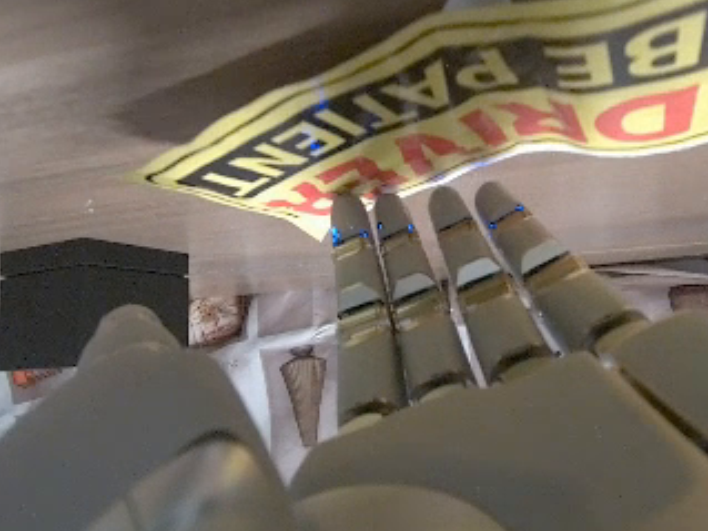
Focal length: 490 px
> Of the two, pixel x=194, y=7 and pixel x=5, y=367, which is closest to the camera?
Pixel x=194, y=7.
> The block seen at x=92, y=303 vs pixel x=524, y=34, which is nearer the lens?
Pixel x=524, y=34.
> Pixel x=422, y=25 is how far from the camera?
10.7 cm.
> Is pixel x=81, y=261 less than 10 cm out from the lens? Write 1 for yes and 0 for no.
0
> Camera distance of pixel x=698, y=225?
36.8 cm.
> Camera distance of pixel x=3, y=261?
35.5 cm.
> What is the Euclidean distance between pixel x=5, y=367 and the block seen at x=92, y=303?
7.4 cm.
